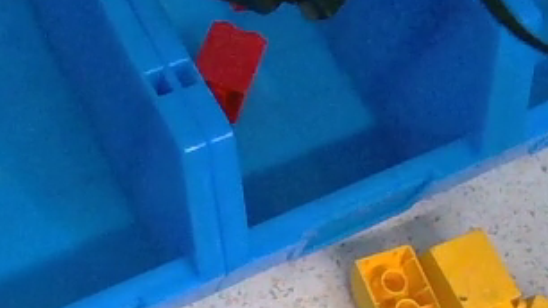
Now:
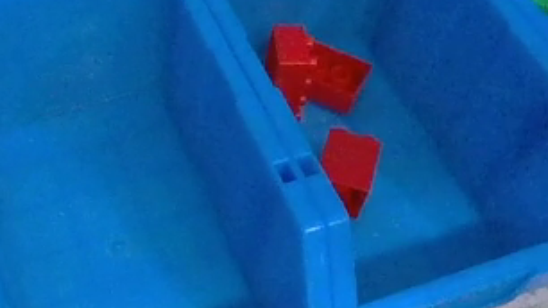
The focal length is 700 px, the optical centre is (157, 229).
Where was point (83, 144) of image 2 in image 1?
out of view
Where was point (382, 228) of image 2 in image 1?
[274, 137]
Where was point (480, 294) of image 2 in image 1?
[377, 205]
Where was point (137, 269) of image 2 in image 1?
[7, 199]
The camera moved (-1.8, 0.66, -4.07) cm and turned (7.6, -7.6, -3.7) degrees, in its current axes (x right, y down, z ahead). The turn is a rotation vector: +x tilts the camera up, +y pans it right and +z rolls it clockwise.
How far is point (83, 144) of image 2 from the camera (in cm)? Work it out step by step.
Match in image 1: out of view, so can't triangulate
Depth ≈ 45.8 cm
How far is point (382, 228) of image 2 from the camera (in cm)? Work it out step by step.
Match in image 1: (274, 137)
Lens distortion: small
Without the rotation = (274, 137) rotated by (-7.6, 7.6, 3.7) degrees = (374, 240)
Parallax in y = 240 - 228 = 12 px
Pixels from centre = 240 - 229 = 11 px
Depth = (focal length × move down - pixels from centre × move ahead) / parallax = (700 × 0.66 - 11 × (-4.07)) / 12 = (462 - (-44.77)) / 12 = 506.77 / 12 = 42.2 cm
